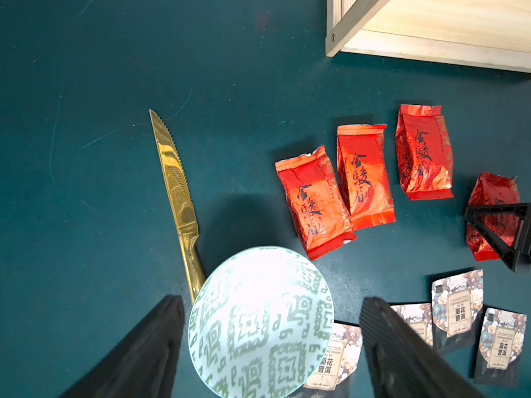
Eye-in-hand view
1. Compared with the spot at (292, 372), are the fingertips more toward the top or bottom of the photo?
The fingertips are nearer the top of the photo than the spot at (292, 372).
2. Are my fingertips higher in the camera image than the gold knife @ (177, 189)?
No.
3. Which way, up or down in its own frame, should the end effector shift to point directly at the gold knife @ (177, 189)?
Go down.
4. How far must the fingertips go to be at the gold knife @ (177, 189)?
Close to 16.7 centimetres.
